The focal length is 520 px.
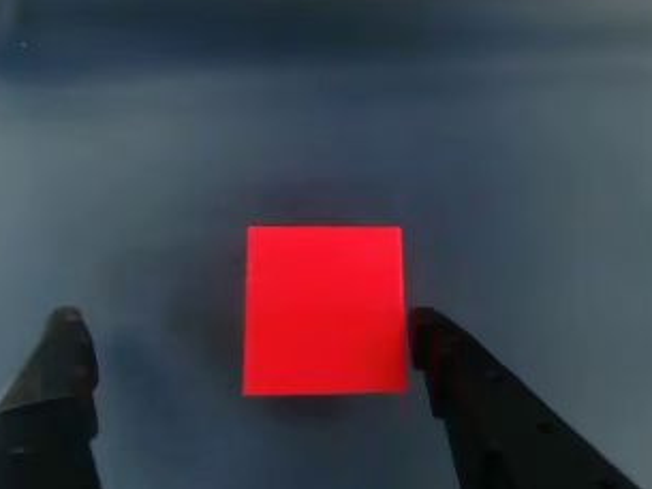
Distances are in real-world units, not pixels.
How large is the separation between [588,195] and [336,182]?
0.068m

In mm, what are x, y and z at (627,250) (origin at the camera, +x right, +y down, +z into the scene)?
(79, 1, 141)

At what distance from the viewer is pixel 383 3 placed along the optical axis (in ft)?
0.463

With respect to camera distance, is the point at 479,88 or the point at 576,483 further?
the point at 479,88

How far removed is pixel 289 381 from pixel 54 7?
0.369 ft

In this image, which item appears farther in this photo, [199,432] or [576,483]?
[199,432]

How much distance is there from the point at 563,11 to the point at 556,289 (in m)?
0.080

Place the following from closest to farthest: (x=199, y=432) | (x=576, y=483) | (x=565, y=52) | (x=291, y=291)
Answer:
(x=576, y=483) < (x=291, y=291) < (x=199, y=432) < (x=565, y=52)

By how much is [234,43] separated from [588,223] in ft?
0.346

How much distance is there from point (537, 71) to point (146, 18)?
109mm

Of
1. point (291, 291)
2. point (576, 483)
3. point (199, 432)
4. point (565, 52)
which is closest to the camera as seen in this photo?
point (576, 483)

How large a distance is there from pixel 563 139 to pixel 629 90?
0.088 feet

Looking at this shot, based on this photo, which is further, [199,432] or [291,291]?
[199,432]

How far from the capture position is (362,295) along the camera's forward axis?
4.04 inches

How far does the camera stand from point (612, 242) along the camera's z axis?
14.1 centimetres

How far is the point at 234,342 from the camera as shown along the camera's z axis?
0.418 ft

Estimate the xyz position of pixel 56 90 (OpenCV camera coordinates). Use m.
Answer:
(-0.068, -0.039, 0.128)

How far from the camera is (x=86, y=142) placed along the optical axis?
0.127 metres

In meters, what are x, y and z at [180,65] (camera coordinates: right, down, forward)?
(-0.038, -0.047, 0.132)

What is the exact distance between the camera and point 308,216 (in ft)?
0.434

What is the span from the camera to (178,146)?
5.12 inches

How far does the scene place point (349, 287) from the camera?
0.103m

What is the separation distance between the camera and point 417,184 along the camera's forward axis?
0.447ft
